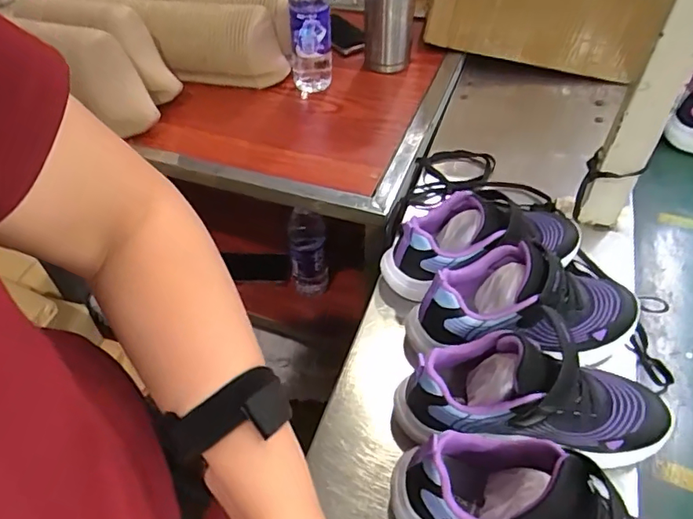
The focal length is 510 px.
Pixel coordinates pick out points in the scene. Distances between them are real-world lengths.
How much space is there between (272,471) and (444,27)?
2.987 ft

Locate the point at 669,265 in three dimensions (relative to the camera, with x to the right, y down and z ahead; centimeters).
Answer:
(38.8, 0.7, 64.8)

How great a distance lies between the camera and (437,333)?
0.483 meters

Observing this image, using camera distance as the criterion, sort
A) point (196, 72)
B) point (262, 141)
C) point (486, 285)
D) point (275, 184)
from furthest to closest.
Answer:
point (196, 72) → point (262, 141) → point (275, 184) → point (486, 285)

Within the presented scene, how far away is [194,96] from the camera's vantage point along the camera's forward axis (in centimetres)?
85.2

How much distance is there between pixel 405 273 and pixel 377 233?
110mm

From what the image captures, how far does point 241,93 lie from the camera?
0.847 meters

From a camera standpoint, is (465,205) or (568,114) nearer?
(465,205)

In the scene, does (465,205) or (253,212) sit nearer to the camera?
(465,205)

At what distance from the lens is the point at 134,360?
0.903 feet

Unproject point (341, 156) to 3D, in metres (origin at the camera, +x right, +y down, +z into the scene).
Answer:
(-0.008, -0.149, 0.734)

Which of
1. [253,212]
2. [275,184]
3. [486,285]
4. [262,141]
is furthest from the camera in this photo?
[253,212]

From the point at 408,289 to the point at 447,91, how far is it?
40.7 centimetres

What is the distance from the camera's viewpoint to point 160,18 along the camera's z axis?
32.32 inches

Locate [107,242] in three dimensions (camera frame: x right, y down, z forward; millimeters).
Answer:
(-127, -9, 261)

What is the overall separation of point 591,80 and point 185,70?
68.2cm

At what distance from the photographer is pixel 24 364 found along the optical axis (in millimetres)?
189

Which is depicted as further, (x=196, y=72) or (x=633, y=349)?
(x=196, y=72)

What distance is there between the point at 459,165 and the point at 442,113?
110 mm

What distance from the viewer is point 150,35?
2.648 feet

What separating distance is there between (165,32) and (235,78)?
138mm

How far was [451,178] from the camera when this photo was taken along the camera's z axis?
0.706 meters

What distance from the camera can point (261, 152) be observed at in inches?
28.87
